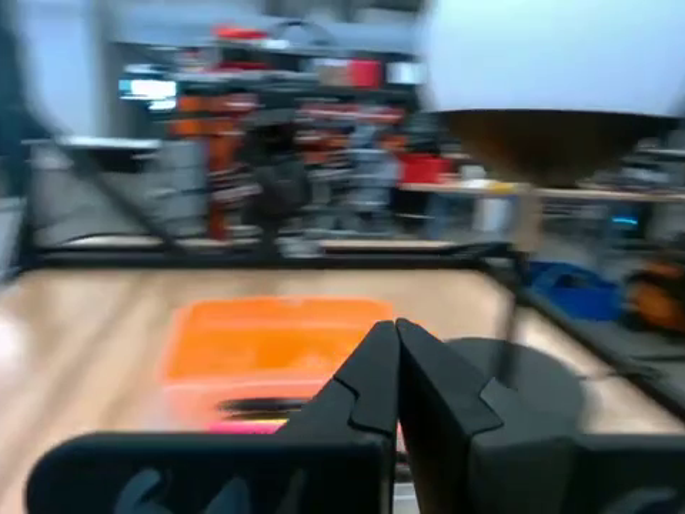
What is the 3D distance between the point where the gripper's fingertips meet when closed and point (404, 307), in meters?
0.49

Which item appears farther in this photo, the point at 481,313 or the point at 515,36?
the point at 481,313

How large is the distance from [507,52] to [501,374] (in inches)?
10.32

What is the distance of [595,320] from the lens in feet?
8.46

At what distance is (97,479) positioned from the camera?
3.6 centimetres

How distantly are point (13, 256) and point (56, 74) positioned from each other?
413.2 centimetres

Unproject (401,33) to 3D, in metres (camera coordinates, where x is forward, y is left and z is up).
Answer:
(4.093, -0.529, 1.984)

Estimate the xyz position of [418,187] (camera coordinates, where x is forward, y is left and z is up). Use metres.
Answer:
(2.328, -0.386, 0.348)

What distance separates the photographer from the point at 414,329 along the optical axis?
9.9 centimetres

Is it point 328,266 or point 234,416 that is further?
point 328,266

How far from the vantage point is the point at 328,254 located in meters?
0.75

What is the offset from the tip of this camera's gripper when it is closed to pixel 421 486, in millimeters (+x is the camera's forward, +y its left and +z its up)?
(-28, -2, -22)

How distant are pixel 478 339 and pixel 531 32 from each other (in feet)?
0.96

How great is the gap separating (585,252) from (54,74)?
449.2cm

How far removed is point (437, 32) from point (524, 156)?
0.371 ft

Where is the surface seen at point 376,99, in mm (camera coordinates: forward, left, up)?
(2210, -162, 754)

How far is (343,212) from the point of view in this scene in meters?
2.32

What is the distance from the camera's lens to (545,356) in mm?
437

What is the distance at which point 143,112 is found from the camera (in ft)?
13.24

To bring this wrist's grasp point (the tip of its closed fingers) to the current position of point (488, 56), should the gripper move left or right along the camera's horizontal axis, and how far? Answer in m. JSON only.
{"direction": "right", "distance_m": 0.082}

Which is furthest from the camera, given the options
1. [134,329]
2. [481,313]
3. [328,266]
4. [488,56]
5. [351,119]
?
[351,119]

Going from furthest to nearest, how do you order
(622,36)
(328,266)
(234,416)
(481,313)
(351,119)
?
(351,119) → (328,266) → (481,313) → (234,416) → (622,36)

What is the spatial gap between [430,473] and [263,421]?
0.30 m

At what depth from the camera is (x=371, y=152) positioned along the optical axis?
7.317ft

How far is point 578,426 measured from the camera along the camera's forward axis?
352mm

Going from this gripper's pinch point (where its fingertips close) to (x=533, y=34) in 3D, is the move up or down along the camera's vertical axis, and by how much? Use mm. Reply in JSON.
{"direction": "up", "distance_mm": 151}

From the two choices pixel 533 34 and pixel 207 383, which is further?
pixel 207 383
